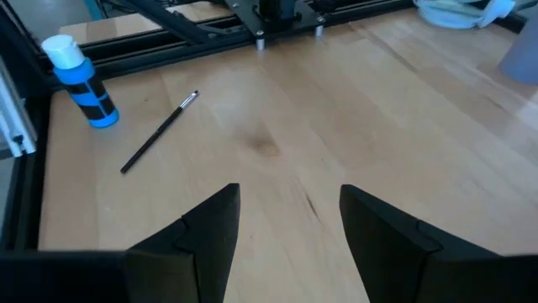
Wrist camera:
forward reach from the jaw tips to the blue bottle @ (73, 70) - 17.8 cm
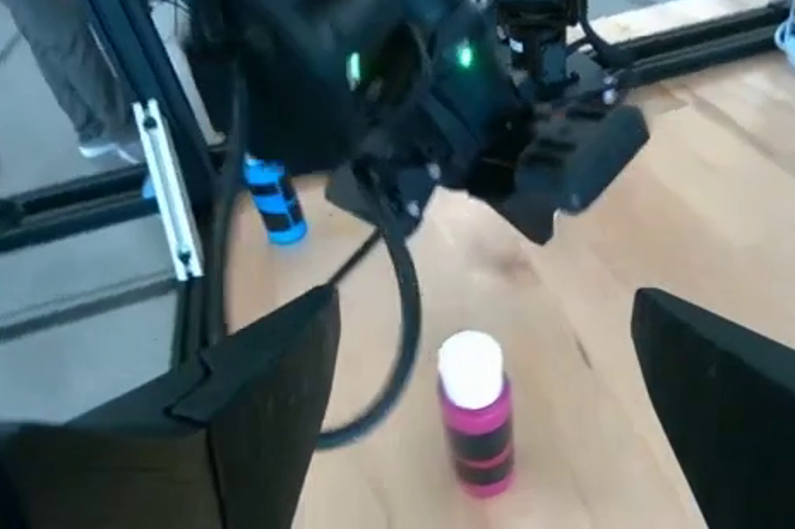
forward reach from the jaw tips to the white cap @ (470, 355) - 10.7 cm
